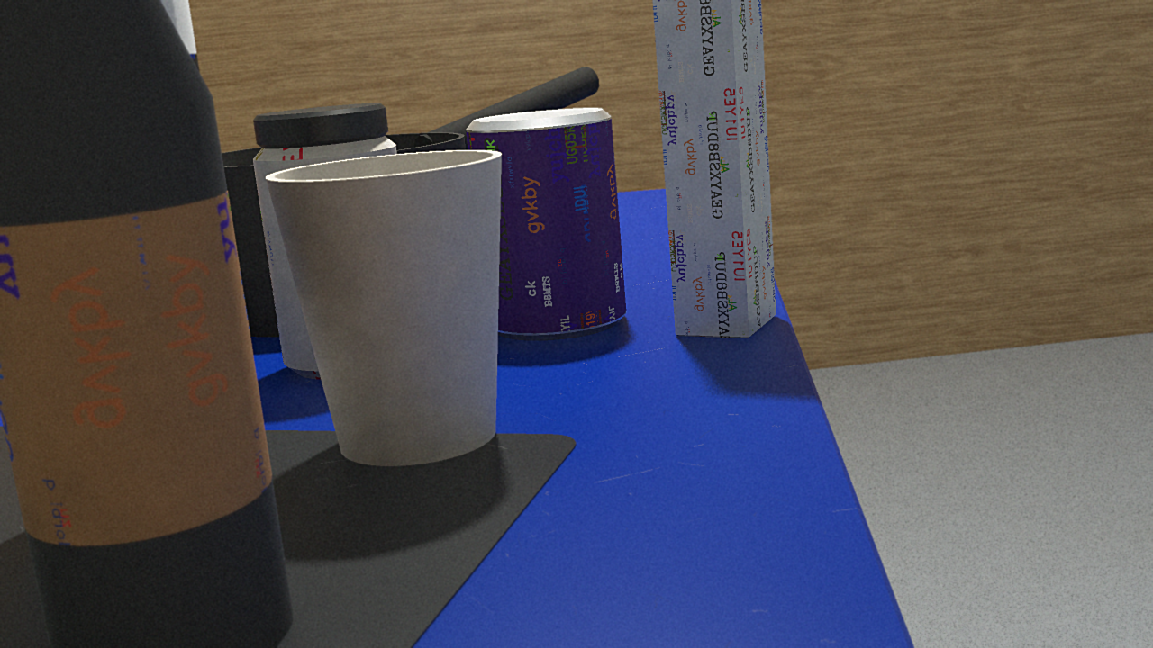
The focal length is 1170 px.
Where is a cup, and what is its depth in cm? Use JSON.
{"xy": [399, 297], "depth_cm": 40.3}
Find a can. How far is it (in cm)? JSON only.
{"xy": [556, 222], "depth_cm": 57.2}
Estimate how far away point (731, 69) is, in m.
0.53
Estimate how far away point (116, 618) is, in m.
0.28
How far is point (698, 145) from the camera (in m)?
0.55
